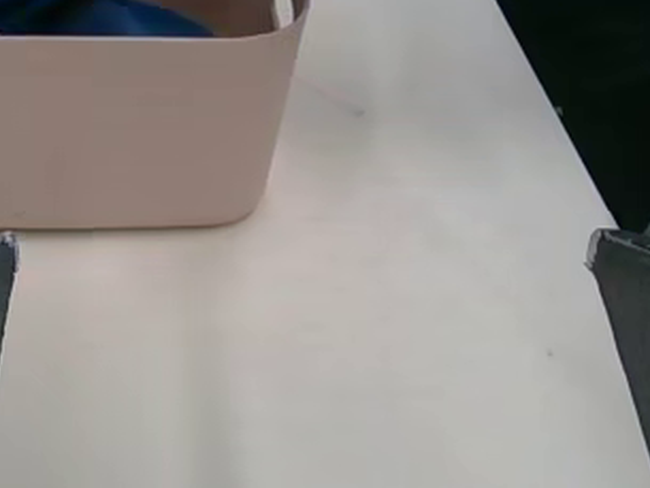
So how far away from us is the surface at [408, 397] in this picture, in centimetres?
about 29.3 cm
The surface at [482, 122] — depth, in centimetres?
about 41.1 cm
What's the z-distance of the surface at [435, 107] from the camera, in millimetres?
about 417 mm
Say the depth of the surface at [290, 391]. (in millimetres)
about 290 mm
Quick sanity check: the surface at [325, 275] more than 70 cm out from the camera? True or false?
false
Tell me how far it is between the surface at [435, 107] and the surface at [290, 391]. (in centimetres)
about 18.4 cm
